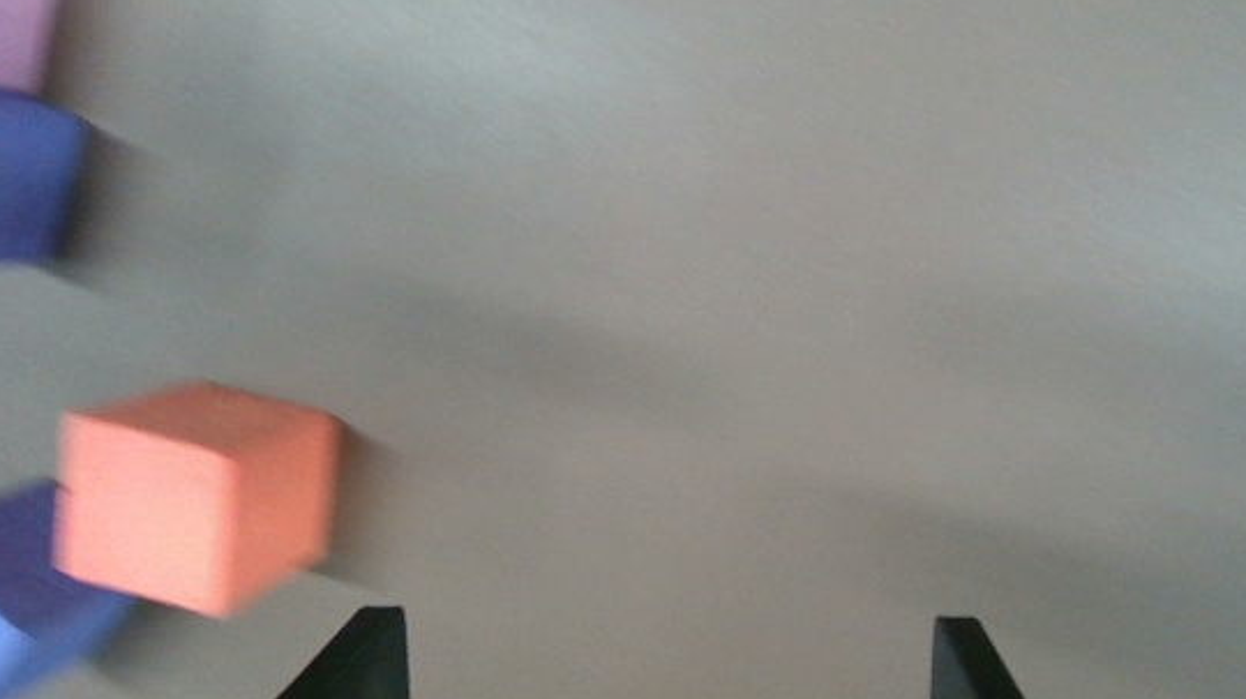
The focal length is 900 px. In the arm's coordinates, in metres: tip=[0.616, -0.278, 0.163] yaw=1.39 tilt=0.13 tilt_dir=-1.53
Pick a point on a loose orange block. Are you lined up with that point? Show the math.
Loose orange block: pixel (199, 501)
Spot straight below the gripper: (758, 437)
Gap right in the image: about -0.185 m
Gap up in the image: about -0.010 m
Image right, in the arm's axes = (cos(yaw), sin(yaw)) = (cos(1.39), sin(1.39)) = (0.180, 0.984)
Image up, in the arm's axes = (-sin(yaw), cos(yaw)) = (-0.984, 0.180)
Move = gap right * image right + gap up * image up = -0.185 * (0.180, 0.984) + (-0.010) * (-0.984, 0.180) = (-0.023, -0.184) m
Target = tip + move = (0.616, -0.278) + (-0.023, -0.184) = (0.593, -0.462) m
Distance to move = sqrt((-0.023)^2 + (-0.184)^2) = 0.185 m
Lined up (within 0.02 m)? 0.185 >= 0.02, so no
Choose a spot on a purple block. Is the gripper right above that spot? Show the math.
Purple block: pixel (28, 176)
Spot straight below the gripper: (758, 437)
Gap right in the image: about -0.279 m
Gap up in the image: about 0.103 m
Image right, in the arm's axes = (cos(yaw), sin(yaw)) = (cos(1.39), sin(1.39)) = (0.180, 0.984)
Image up, in the arm's axes = (-sin(yaw), cos(yaw)) = (-0.984, 0.180)
Move = gap right * image right + gap up * image up = -0.279 * (0.180, 0.984) + 0.103 * (-0.984, 0.180) = (-0.152, -0.256) m
Target = tip + move = (0.616, -0.278) + (-0.152, -0.256) = (0.464, -0.534) m
Distance to move = sqrt((-0.152)^2 + (-0.256)^2) = 0.298 m
Lined up (within 0.02 m)? 0.298 >= 0.02, so no
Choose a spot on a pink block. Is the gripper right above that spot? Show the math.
Pink block: pixel (19, 3)
Spot straight below the gripper: (758, 437)
Gap right in the image: about -0.279 m
Gap up in the image: about 0.168 m
Image right, in the arm's axes = (cos(yaw), sin(yaw)) = (cos(1.39), sin(1.39)) = (0.180, 0.984)
Image up, in the arm's axes = (-sin(yaw), cos(yaw)) = (-0.984, 0.180)
Move = gap right * image right + gap up * image up = -0.279 * (0.180, 0.984) + 0.168 * (-0.984, 0.180) = (-0.216, -0.244) m
Target = tip + move = (0.616, -0.278) + (-0.216, -0.244) = (0.400, -0.522) m
Distance to move = sqrt((-0.216)^2 + (-0.244)^2) = 0.326 m
Lined up (within 0.02 m)? 0.326 >= 0.02, so no
